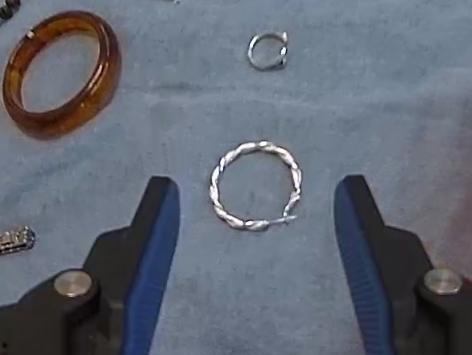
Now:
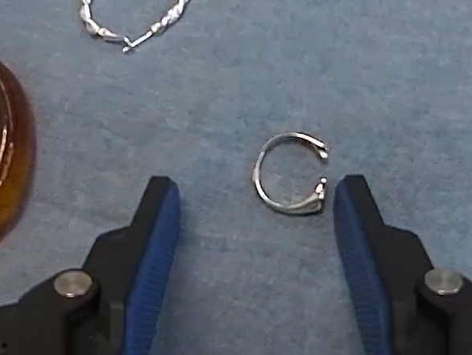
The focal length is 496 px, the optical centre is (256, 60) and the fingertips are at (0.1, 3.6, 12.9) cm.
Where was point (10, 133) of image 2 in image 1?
[107, 48]
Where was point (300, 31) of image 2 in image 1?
out of view
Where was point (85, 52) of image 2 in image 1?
[150, 5]
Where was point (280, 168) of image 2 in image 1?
[263, 49]
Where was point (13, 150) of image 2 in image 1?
[110, 57]
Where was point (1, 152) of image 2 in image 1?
[103, 58]
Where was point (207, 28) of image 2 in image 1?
out of view
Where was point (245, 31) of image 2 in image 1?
out of view
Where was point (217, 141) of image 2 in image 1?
[229, 39]
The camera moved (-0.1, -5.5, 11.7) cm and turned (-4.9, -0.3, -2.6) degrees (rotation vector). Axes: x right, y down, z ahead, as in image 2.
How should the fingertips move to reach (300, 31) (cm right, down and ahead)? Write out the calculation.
Same point in image 1: out of view, so can't triangulate
Depth by eye ≈ 14.8 cm
Right of the camera = (x − centre x) × depth / focal length = (300 − 256) × 14.8 / 496 = 1.3 cm
Down from the camera = (y − centre y) × depth / focal length = (31 − 60) × 14.8 / 496 = -0.9 cm
Offset = (right, down, depth) − fingertips = (1.3, -0.9, 14.8) − (0.1, 3.6, 12.9) = (1.2, -4.5, 1.9) cm
Is that point where the fingertips would close? no
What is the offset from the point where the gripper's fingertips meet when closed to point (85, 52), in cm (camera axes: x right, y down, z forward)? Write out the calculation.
Same point in image 1: (150, 5)
Lens distortion: small
Without the rotation = (150, 5) rotated by (4.9, 0.3, 2.6) degrees = (155, -43)
Parallax in y = -43 − 52 = -95 px
Pixels from centre = -43 − 60 = -103 px
Depth = (focal length × move down − pixels from centre × move ahead) / parallax = (496 × (-5.5) − (-103) × 11.7) / (-95) = (-2728 − (-1205.1)) / (-95) = -1522.9 / (-95) = 16.0 cm
Right of the camera ≈ -5.7 cm
Down from the camera ≈ -0.2 cm
Offset = (right, down, depth) − fingertips = (-5.7, -0.2, 16.0) − (0.1, 3.6, 12.9) = (-5.8, -3.8, 3.1) cm
Is that point where the fingertips would close? no
